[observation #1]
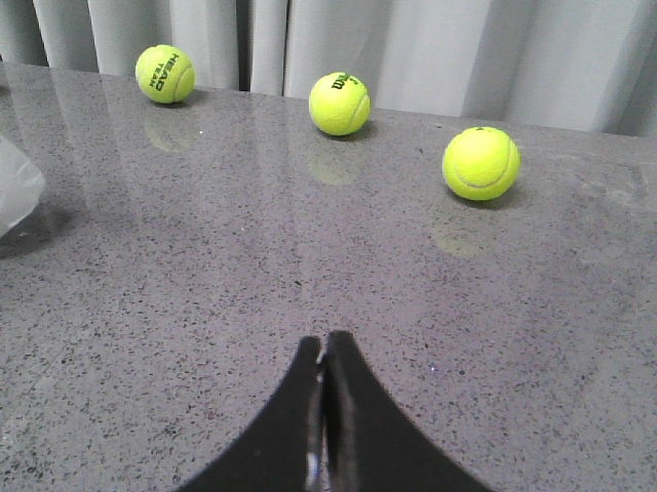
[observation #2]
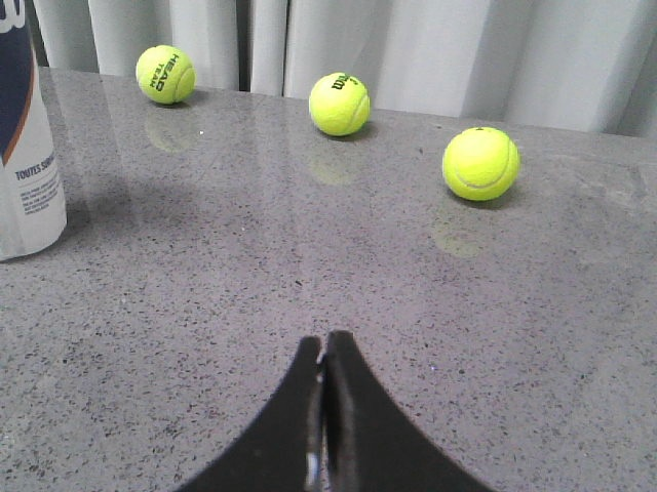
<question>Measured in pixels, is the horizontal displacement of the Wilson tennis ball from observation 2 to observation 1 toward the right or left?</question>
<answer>left</answer>
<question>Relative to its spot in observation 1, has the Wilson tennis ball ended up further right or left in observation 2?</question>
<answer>right</answer>
